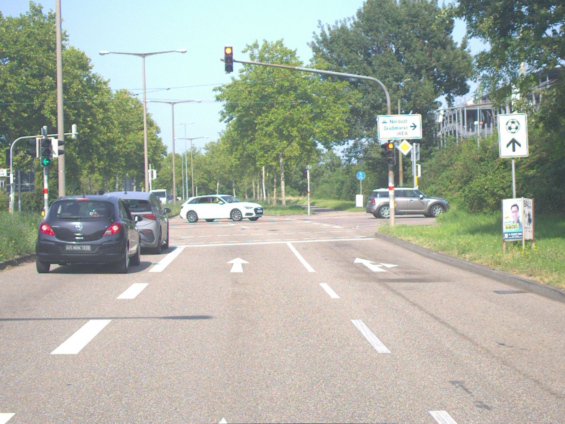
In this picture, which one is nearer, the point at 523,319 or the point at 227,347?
the point at 227,347

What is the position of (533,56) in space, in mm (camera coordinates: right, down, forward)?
(5697, -3518, 27434)

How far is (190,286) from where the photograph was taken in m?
19.9

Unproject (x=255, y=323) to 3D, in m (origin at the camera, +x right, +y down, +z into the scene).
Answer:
(-0.32, 1.31, 14.34)

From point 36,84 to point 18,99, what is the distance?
1.55m

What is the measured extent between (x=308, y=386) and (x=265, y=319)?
510 cm

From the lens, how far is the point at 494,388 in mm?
9543

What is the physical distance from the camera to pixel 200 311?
15.9 meters

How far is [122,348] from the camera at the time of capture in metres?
12.0

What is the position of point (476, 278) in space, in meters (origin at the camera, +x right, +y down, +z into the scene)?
(3.50, 1.20, 21.79)

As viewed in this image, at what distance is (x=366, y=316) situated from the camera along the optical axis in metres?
15.4

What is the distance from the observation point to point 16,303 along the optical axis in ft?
55.1

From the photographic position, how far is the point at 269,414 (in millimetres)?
8477

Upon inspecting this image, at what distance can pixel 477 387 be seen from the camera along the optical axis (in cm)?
966

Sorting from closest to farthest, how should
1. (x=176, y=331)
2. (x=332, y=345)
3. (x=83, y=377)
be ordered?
(x=83, y=377)
(x=332, y=345)
(x=176, y=331)

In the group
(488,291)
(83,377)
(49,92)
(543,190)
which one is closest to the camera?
(83,377)

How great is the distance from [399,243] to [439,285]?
14.8 meters

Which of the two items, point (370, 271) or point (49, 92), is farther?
point (49, 92)

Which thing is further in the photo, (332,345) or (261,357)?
(332,345)

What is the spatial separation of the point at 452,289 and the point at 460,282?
1.60m

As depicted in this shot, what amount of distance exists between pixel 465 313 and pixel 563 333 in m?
2.40

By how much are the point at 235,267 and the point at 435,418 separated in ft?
55.4

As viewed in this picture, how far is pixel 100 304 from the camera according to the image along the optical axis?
55.0 ft
